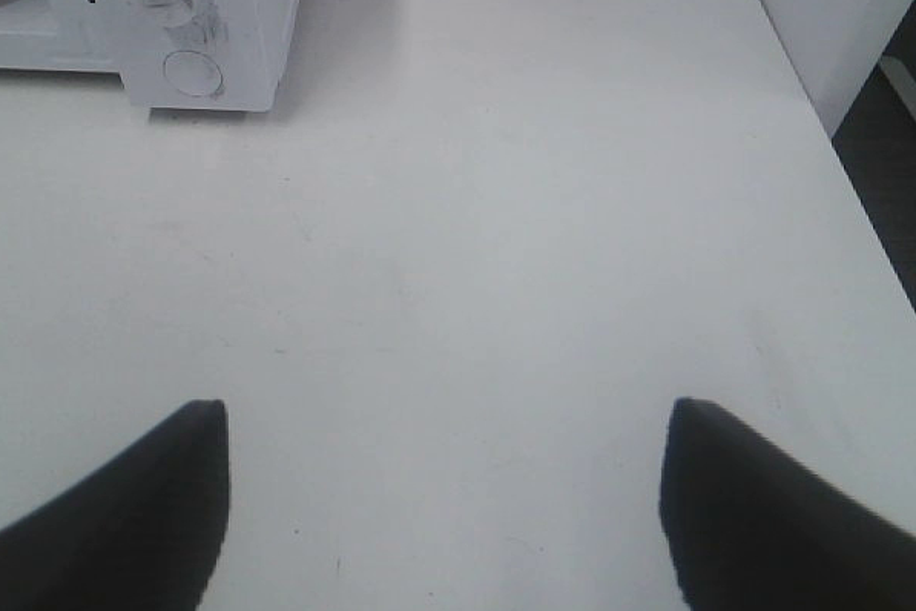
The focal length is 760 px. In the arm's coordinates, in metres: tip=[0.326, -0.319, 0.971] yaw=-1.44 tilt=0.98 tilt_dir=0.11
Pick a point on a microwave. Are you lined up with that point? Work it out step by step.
Microwave: at (178, 5)
Going straight down, the gripper lands: below the image
Offset right in the image: about -0.139 m
Offset up in the image: about 0.321 m
Image right, in the arm's axes = (cos(yaw), sin(yaw)) = (cos(-1.44), sin(-1.44)) = (0.130, -0.991)
Image up, in the arm's axes = (-sin(yaw), cos(yaw)) = (0.991, 0.130)
Move = offset right * image right + offset up * image up = -0.139 * (0.130, -0.991) + 0.321 * (0.991, 0.130) = (0.300, 0.179) m
Target = tip + move = (0.326, -0.319) + (0.300, 0.179) = (0.626, -0.140) m
Length of the move = sqrt(0.300^2 + 0.179^2) = 0.349 m
Lined up (within 0.02 m)? 0.349 >= 0.02, so no
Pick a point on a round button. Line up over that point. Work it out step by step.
Round button: at (192, 71)
Going straight down, the gripper lands: below the image
Offset right in the image: about -0.147 m
Offset up in the image: about 0.333 m
Image right, in the arm's axes = (cos(yaw), sin(yaw)) = (cos(-1.44), sin(-1.44)) = (0.130, -0.991)
Image up, in the arm's axes = (-sin(yaw), cos(yaw)) = (0.991, 0.130)
Move = offset right * image right + offset up * image up = -0.147 * (0.130, -0.991) + 0.333 * (0.991, 0.130) = (0.311, 0.189) m
Target = tip + move = (0.326, -0.319) + (0.311, 0.189) = (0.637, -0.130) m
Length of the move = sqrt(0.311^2 + 0.189^2) = 0.364 m
Lined up before moving (within 0.02 m)? 0.364 >= 0.02, so no
